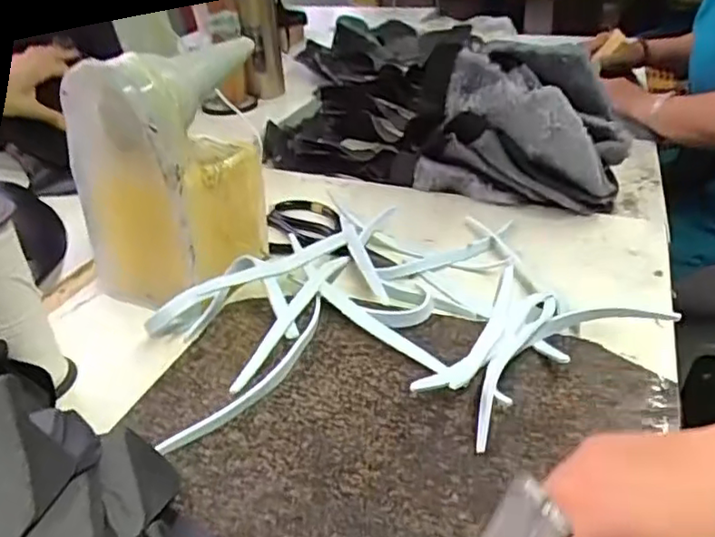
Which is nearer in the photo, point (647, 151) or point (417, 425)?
point (417, 425)

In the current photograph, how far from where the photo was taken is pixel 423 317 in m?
0.481

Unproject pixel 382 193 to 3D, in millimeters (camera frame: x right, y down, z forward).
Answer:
(31, -92, 758)

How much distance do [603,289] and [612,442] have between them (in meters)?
0.288

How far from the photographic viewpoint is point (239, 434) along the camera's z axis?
393 mm

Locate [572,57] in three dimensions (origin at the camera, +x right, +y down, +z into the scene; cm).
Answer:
(22.5, -22.1, 64.5)

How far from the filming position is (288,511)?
344 millimetres

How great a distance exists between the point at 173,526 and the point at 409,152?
50.0cm

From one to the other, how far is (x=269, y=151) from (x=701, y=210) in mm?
683

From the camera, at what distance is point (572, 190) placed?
656mm

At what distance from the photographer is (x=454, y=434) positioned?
0.387m

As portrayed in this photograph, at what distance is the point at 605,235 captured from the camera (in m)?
0.622

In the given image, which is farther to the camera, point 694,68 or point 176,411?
point 694,68

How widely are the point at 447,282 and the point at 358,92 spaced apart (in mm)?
345

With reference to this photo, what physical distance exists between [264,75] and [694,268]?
771 millimetres

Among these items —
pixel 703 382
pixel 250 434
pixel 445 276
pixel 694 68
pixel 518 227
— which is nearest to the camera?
pixel 250 434

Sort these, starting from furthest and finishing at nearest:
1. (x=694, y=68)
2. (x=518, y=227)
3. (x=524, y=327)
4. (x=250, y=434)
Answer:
1. (x=694, y=68)
2. (x=518, y=227)
3. (x=524, y=327)
4. (x=250, y=434)

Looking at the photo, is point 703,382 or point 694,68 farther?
point 703,382

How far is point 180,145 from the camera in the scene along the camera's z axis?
469 mm

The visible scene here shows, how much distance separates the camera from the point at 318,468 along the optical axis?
36.8 cm

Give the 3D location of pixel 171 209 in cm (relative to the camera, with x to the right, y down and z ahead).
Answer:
(-14.4, -4.6, 47.6)

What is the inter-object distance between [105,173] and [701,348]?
0.960m

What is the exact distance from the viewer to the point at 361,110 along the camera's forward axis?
78.0cm
